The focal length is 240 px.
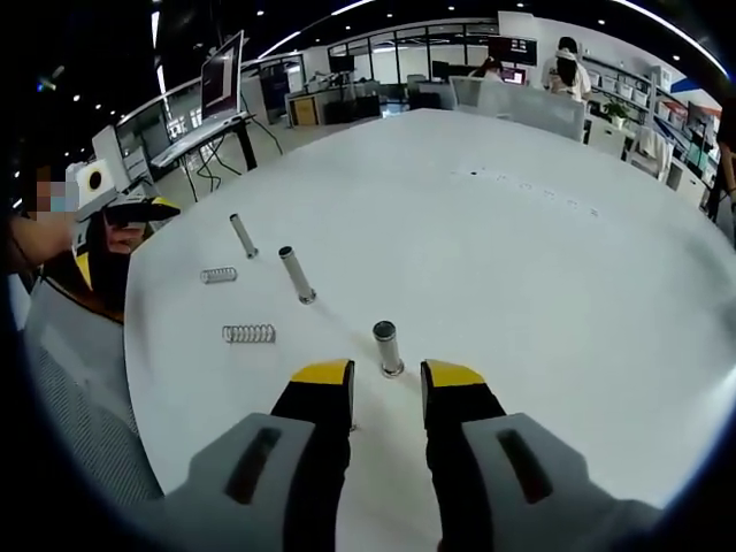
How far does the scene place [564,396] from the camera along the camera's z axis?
0.120 m

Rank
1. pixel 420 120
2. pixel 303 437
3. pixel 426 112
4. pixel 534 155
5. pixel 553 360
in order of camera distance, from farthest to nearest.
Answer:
pixel 426 112
pixel 420 120
pixel 534 155
pixel 553 360
pixel 303 437

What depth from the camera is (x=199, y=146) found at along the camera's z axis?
460 millimetres

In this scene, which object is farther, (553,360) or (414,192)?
(414,192)

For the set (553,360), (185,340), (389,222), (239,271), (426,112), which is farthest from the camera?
(426,112)

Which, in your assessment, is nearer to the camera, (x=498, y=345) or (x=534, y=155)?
(x=498, y=345)

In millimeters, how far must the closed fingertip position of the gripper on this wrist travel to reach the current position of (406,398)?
36

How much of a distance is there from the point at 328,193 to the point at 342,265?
191 mm

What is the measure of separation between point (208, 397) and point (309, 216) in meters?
0.269

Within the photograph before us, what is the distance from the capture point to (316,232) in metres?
0.304

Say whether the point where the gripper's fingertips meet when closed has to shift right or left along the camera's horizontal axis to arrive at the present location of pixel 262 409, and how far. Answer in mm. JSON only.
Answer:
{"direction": "left", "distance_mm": 88}

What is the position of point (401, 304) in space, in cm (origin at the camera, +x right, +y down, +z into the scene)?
(2.1, 3.3, 20.6)

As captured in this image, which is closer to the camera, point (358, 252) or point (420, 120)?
point (358, 252)

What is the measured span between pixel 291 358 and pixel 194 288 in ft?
0.607

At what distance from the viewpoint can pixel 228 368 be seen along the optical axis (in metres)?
0.166

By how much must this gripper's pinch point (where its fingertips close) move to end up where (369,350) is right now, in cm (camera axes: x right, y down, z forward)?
(-1.0, 0.2, 5.1)

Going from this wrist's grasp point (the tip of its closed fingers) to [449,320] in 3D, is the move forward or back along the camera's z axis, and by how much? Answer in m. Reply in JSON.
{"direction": "forward", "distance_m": 0.063}

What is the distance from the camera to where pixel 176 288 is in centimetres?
24.8

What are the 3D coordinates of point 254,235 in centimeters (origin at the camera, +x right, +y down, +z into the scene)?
(-17.8, -4.4, 31.9)

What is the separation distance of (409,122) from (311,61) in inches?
190.77

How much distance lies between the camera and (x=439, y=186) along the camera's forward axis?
0.377 meters

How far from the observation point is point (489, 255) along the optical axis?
242 mm

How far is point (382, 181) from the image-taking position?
41.0 centimetres

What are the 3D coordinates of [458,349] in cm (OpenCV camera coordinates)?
(6.0, 6.2, 16.8)

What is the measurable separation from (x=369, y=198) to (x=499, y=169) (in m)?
0.293

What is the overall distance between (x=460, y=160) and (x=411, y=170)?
5.28 inches

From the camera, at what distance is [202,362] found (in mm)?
169
